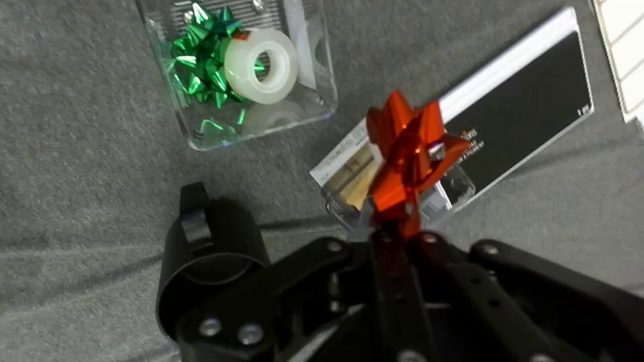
Estimate depth: the black mug near (216,241). Answer in centimeters.
25
how far away is the tape roll near (262,65) from the red ribbon near (407,146)
Answer in centimeters.
19
How long would a straight line from the black mug near (216,241) to the green ribbon near (200,55) be (centimeters)?
13
Find out if the tape roll near (262,65) is farther than 20 cm from the camera
True or false?
True.
is the red ribbon near (407,146) more distant from the lens than the green ribbon near (200,55)
True or false?
False.
Could you estimate how far pixel (583,37) is from the camera (centimeters)?
39
Am I right that pixel (409,235) is closer to the camera than pixel (321,206), or not? True or false?
True.
please estimate depth for pixel (228,93)
Answer in centimeters.
28
